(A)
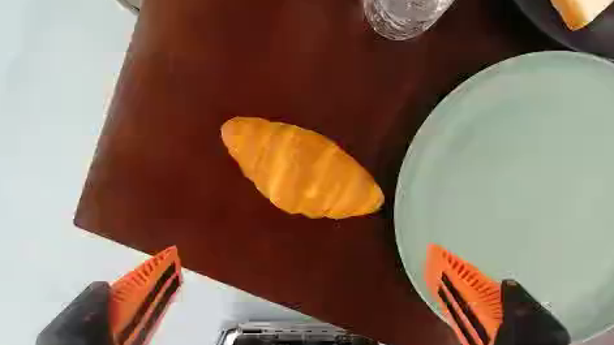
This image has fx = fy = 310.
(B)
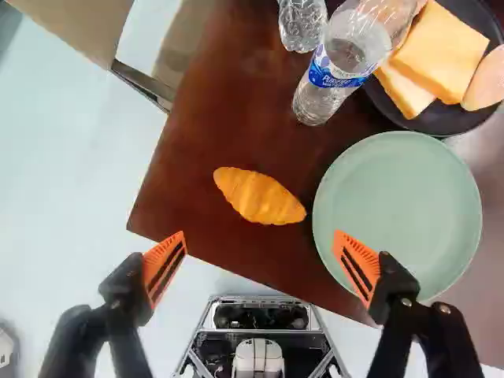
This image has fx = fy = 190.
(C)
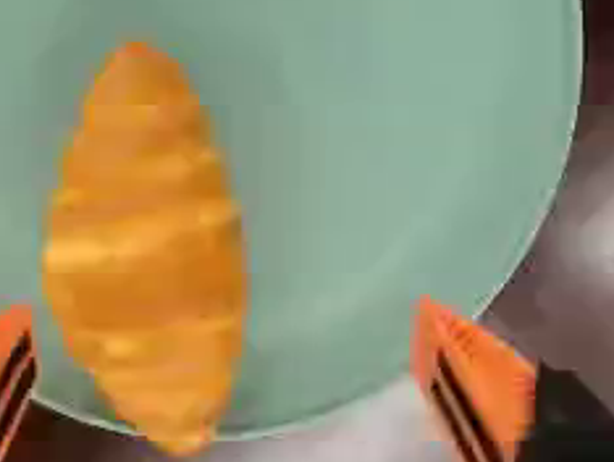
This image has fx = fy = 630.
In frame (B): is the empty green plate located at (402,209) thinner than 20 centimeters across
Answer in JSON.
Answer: {"result": false}
